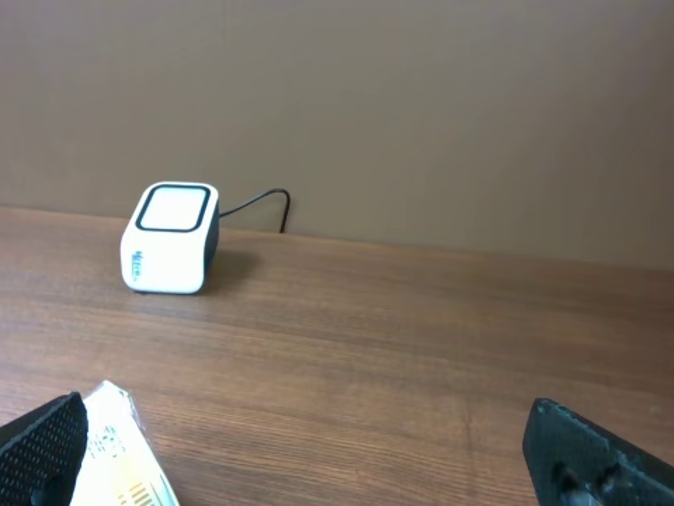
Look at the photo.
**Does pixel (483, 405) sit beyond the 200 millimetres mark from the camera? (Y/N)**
Y

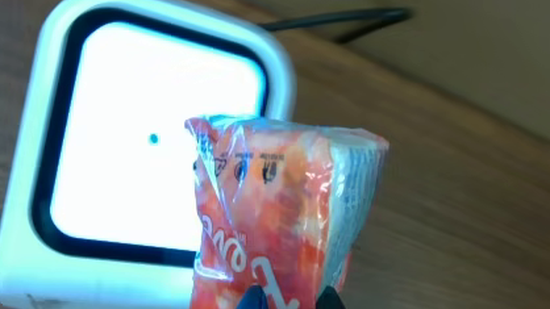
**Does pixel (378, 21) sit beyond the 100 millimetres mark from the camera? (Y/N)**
Y

